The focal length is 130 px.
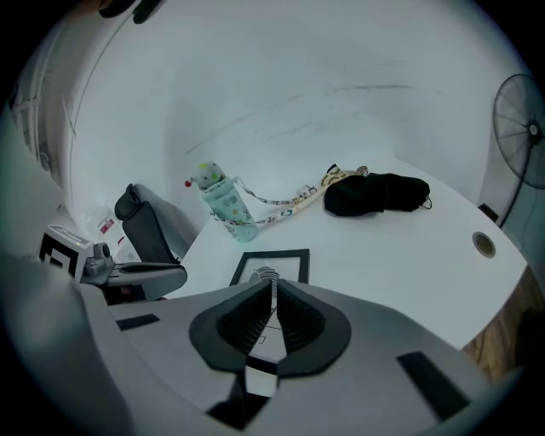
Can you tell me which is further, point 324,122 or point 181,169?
point 181,169

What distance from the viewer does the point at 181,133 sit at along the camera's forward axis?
0.436m

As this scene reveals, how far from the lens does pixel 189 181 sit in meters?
0.242

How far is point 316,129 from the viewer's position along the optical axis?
1.344 ft

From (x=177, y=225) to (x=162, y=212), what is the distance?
139mm

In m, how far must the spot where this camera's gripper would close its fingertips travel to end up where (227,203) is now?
0.209

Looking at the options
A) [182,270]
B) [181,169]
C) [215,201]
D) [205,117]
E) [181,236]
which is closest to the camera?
[182,270]

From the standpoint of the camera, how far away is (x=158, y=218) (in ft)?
2.472

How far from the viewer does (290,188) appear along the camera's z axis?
488mm

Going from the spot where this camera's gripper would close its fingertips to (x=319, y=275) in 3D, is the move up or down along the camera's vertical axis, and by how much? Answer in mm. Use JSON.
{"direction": "down", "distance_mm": 51}

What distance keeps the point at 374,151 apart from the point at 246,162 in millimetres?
538

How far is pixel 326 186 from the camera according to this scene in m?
0.350

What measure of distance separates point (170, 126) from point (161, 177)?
29.0 centimetres

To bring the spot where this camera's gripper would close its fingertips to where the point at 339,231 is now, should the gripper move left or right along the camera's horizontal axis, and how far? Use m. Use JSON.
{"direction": "right", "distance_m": 0.156}

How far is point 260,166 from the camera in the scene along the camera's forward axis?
0.513m

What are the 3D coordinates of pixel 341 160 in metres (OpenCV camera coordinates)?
(0.284, -0.228, 0.460)

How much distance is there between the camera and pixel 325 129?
405 millimetres

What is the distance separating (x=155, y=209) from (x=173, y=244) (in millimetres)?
341

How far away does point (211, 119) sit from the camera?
1.337ft

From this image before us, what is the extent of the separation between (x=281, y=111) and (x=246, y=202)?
384mm

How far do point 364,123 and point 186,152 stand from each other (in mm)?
752

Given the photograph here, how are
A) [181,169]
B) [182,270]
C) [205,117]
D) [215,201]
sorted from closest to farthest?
1. [182,270]
2. [215,201]
3. [205,117]
4. [181,169]

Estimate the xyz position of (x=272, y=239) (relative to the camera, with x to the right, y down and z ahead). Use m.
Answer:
(0.003, 0.058, 0.322)

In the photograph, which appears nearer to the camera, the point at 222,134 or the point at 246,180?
the point at 222,134

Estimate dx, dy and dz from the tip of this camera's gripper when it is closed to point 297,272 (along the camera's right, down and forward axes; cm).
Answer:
(5.3, 4.8, 11.1)

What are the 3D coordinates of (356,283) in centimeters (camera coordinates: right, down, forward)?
(13.5, 10.8, 17.0)

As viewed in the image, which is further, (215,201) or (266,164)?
(266,164)
